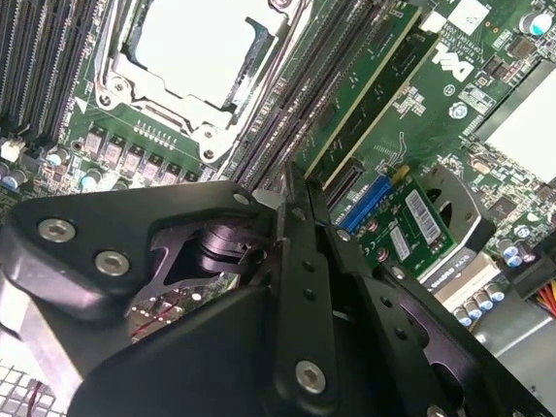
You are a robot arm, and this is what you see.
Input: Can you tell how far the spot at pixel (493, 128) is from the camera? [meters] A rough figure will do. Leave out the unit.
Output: 0.18
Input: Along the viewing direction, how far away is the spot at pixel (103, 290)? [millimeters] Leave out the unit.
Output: 66
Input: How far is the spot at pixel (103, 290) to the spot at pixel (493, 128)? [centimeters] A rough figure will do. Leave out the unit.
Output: 18
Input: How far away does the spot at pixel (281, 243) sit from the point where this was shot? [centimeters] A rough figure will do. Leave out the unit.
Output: 11
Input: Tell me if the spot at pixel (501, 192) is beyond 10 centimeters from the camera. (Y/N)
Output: Y
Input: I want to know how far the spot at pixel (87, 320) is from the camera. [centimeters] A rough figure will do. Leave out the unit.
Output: 7
